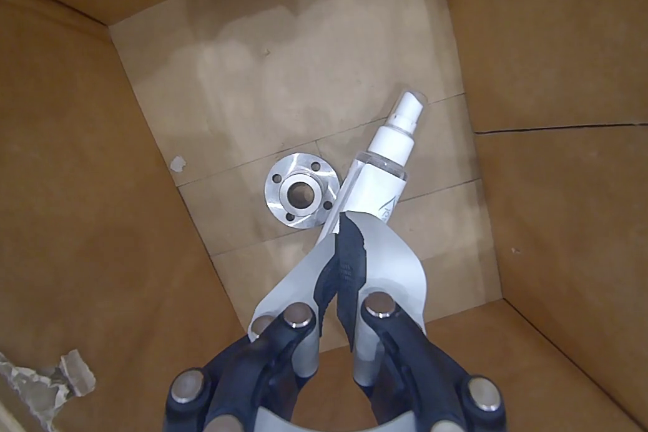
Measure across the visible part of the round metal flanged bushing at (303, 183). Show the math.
Real size: about 5.5 cm
Opposite edges: (284, 222), (317, 156)
Size in the image = sqrt((317 - 284)^2 + (222 - 156)^2) = 74 px
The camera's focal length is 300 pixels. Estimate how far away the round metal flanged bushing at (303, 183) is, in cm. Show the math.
Depth = focal length * real size / size in the image = 300 * 5.5 / 74 = 22.3 cm
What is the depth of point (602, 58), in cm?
9.7
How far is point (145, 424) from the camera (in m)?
0.142
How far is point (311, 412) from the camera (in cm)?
20.9
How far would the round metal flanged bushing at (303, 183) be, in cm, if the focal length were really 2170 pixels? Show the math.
Depth = focal length * real size / size in the image = 2170 * 5.5 / 74 = 161.3 cm
